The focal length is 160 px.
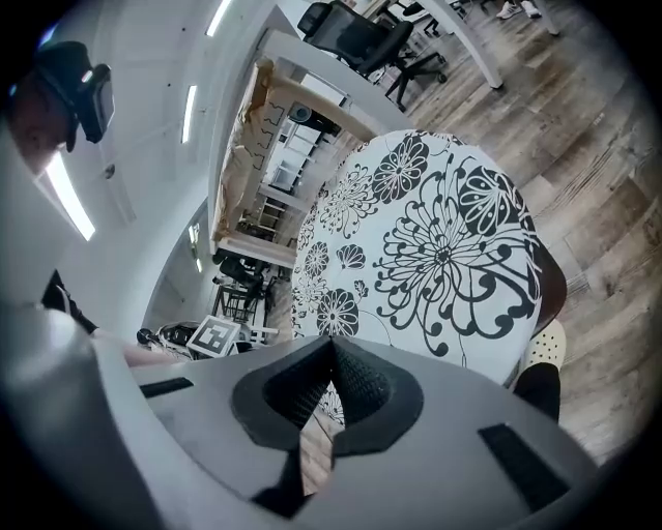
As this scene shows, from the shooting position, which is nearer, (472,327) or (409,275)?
(472,327)

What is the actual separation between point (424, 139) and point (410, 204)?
0.248ft

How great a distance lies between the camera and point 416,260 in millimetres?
135

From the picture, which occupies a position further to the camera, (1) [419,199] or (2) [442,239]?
(1) [419,199]

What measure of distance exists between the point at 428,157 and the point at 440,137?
25 millimetres

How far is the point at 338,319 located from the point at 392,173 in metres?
0.206

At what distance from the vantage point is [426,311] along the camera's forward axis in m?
0.115

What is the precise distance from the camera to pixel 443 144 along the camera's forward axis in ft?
0.350

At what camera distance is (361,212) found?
21.7 centimetres

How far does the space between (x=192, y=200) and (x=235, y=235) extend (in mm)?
4383

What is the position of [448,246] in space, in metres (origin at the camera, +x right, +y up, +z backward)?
(0.094, 0.014, -0.109)

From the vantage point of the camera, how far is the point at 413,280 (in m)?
0.134

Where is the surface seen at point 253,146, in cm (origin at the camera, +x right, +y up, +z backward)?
(-15.5, 23.5, -25.0)

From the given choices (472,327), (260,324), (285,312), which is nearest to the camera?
(472,327)

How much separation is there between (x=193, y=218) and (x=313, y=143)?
353.0cm

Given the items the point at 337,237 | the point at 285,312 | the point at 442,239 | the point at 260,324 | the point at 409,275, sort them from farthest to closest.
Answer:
the point at 260,324 > the point at 285,312 > the point at 337,237 > the point at 409,275 > the point at 442,239

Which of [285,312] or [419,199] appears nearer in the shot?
[419,199]

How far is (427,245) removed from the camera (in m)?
0.127

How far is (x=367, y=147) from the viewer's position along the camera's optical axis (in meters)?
0.207

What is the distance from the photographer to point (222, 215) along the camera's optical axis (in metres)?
0.324

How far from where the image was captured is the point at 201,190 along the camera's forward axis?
10.584ft

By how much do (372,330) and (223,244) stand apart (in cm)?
76.6

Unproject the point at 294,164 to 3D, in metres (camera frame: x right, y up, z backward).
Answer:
(-1.074, 2.977, -4.116)
